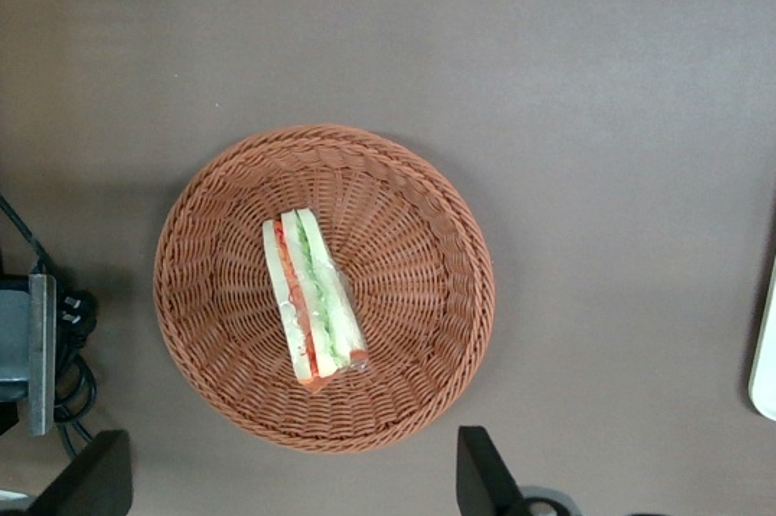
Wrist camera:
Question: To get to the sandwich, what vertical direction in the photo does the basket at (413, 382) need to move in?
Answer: up

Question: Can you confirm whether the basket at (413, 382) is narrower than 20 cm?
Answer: No.

